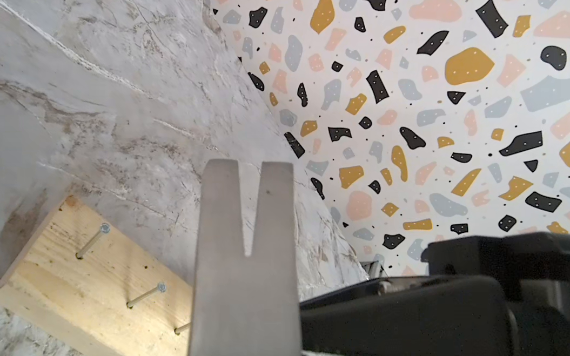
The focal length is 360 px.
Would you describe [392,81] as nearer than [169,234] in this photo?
No

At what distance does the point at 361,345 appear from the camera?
0.10 metres

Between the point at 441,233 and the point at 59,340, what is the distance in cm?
68.3

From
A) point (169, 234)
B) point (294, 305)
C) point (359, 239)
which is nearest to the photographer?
point (294, 305)

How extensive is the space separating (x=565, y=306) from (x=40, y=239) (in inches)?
10.50

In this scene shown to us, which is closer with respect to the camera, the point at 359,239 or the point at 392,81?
the point at 392,81

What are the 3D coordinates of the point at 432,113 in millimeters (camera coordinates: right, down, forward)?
(248, -105, 690)

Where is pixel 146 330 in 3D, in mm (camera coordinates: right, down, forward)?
(-108, 110, 268)

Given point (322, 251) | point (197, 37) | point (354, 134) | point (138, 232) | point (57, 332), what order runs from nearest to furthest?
1. point (57, 332)
2. point (138, 232)
3. point (197, 37)
4. point (322, 251)
5. point (354, 134)

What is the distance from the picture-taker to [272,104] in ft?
2.49

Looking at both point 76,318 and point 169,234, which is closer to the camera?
point 76,318

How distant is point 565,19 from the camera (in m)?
0.61

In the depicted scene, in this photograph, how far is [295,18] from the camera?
693 millimetres

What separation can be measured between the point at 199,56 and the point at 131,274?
1.252 ft

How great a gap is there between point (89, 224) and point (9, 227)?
0.193 ft

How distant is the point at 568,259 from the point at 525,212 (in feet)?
2.23

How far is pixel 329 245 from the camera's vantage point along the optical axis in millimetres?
673

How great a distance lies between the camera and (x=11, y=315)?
0.744 ft

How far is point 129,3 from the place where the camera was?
0.47 m

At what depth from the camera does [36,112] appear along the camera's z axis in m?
0.30

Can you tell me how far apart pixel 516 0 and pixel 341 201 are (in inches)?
16.29

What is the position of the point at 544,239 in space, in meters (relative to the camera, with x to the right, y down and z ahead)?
(0.069, 0.016, 0.114)

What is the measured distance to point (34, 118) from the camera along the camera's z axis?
0.964ft
